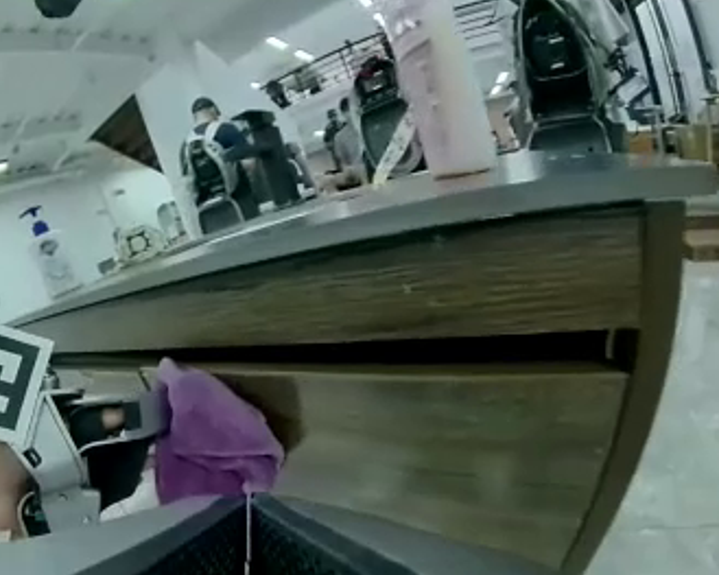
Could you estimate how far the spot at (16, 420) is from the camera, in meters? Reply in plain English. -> From the lens, the spot at (16, 420) is about 0.096 meters away.
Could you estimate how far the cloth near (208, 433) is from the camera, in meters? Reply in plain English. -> From the lens, the cloth near (208, 433) is about 0.201 meters away.
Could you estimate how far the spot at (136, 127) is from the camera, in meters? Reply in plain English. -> From the lens, the spot at (136, 127) is about 3.651 meters away.
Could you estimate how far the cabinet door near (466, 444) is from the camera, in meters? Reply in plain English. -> From the lens, the cabinet door near (466, 444) is about 0.201 meters away.
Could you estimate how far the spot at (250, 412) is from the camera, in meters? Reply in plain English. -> From the lens, the spot at (250, 412) is about 0.220 meters away.
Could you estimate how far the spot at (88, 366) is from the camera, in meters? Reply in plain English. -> From the lens, the spot at (88, 366) is about 0.325 meters away.
